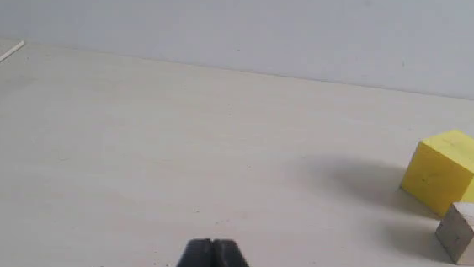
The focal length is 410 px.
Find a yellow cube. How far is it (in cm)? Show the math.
Position in the image: (444, 173)
Endpoints: (441, 134), (441, 216)
Size in pixels = 216 - 134 = 82 px
Physical size ≈ 8.2 cm
Distance = focal length · physical size / size in pixels = 410 · 8.2 / 82 = 41.0 cm
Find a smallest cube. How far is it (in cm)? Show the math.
Position in the image: (459, 232)
Endpoints: (459, 202), (459, 264)
Size in pixels = 264 - 202 = 62 px
Physical size ≈ 5.3 cm
Distance = focal length · physical size / size in pixels = 410 · 5.3 / 62 = 35.0 cm
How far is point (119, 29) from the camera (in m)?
0.646
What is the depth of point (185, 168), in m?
0.443
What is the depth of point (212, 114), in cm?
54.3
